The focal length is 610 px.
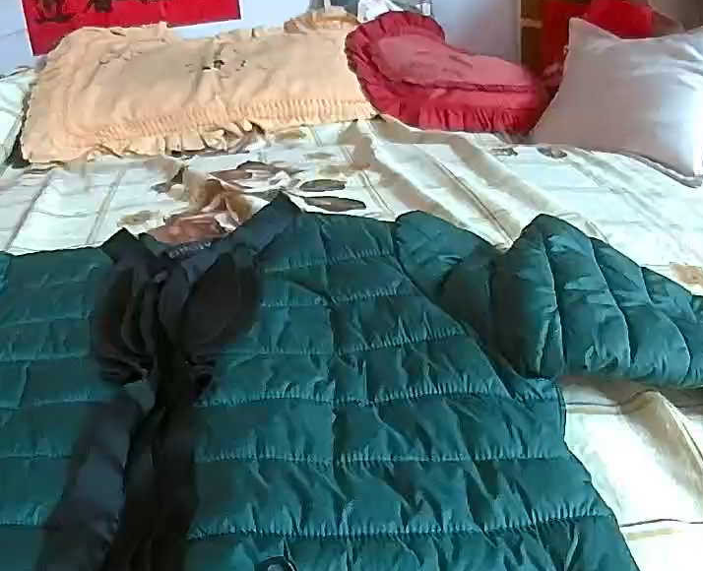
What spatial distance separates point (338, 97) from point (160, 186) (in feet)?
1.615

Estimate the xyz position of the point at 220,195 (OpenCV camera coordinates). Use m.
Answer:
(-0.135, -0.100, 0.639)

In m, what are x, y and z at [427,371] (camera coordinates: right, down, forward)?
(0.044, 0.048, 0.349)

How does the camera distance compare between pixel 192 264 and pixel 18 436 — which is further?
pixel 192 264

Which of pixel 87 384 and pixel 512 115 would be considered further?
pixel 512 115

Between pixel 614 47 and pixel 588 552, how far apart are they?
1045 mm

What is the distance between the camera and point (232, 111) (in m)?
1.075

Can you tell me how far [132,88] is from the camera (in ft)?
3.547

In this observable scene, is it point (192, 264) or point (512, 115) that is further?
point (512, 115)

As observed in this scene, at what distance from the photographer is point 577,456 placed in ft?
1.058

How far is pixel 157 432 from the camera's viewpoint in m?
0.298

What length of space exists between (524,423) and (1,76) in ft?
4.386

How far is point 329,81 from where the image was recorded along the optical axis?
1.115m

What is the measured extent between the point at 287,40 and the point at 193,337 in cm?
99.8

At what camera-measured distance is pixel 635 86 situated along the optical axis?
914 millimetres

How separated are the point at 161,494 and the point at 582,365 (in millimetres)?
242

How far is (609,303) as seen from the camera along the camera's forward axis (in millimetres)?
366

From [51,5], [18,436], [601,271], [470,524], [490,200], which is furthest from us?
[51,5]

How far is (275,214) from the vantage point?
0.514 metres

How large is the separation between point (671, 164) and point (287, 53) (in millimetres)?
727

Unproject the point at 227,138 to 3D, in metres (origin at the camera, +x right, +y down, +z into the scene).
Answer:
(-0.210, -0.274, 1.071)

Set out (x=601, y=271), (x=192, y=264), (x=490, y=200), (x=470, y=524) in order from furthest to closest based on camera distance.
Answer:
1. (x=490, y=200)
2. (x=192, y=264)
3. (x=601, y=271)
4. (x=470, y=524)

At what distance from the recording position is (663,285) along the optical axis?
0.437 meters
